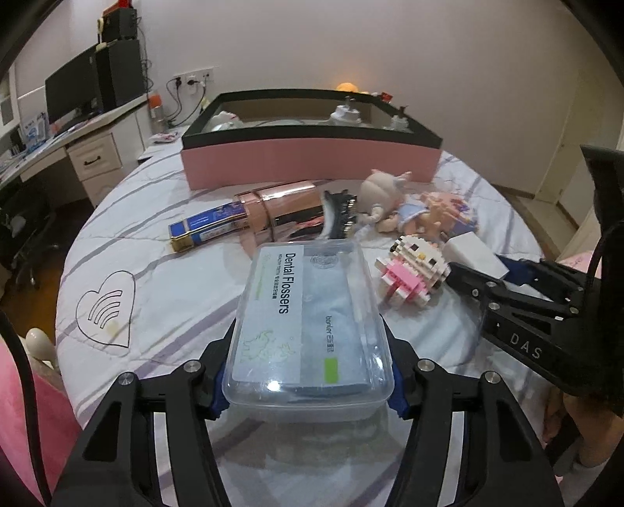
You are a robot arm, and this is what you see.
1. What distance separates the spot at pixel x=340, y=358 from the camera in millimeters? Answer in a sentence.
The spot at pixel x=340, y=358 appears at a camera distance of 75 mm.
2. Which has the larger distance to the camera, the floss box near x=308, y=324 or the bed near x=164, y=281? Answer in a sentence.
Of the floss box near x=308, y=324 and the bed near x=164, y=281, the one farther from the camera is the bed.
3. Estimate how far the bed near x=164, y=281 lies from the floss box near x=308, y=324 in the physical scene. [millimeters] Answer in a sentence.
From the floss box near x=308, y=324 to the bed near x=164, y=281 it is 109 mm.
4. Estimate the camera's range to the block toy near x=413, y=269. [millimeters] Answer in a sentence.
The block toy near x=413, y=269 is at a depth of 134 mm.
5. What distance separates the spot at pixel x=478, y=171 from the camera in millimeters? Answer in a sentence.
The spot at pixel x=478, y=171 lies at roughly 1635 mm from the camera.
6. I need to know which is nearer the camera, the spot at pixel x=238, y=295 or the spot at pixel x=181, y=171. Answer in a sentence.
Between the spot at pixel x=238, y=295 and the spot at pixel x=181, y=171, the one that comes first in depth is the spot at pixel x=238, y=295.
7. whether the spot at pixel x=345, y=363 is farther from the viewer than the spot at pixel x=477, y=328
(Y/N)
N.
